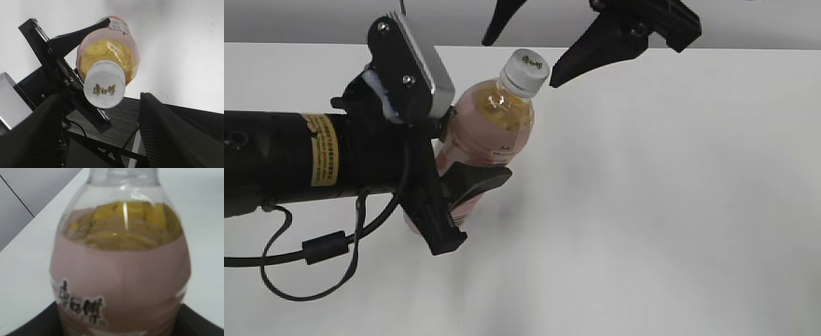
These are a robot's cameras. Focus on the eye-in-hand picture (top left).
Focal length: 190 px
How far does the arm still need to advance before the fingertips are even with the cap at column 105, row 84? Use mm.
around 12 millimeters
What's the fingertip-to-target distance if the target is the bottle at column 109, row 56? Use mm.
around 45 millimeters
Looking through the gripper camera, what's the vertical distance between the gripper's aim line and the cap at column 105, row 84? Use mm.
10 millimeters up
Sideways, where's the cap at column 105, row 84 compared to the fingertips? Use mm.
3 millimeters right
